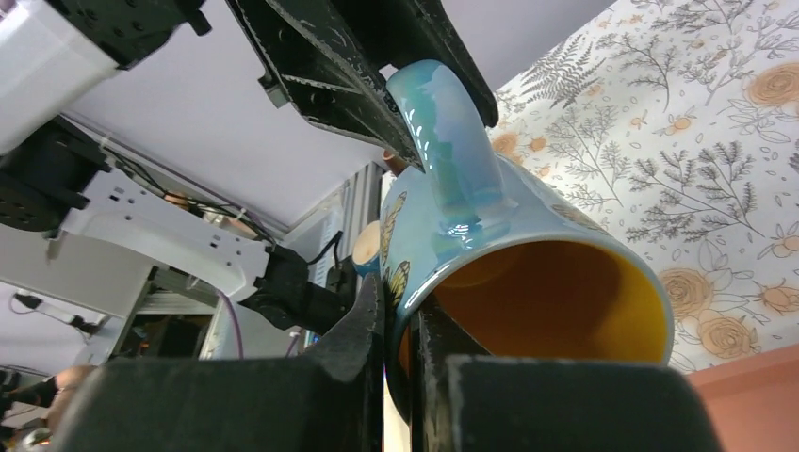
[request] Does the handle at column 425, row 87 come in wider than 40mm?
a: No
b: Yes
[reply] a: No
[request] I need the image direction: is the handle at column 425, row 87 up or down from the mug at column 492, row 247 in this shot?
a: up
b: down
[reply] a: up
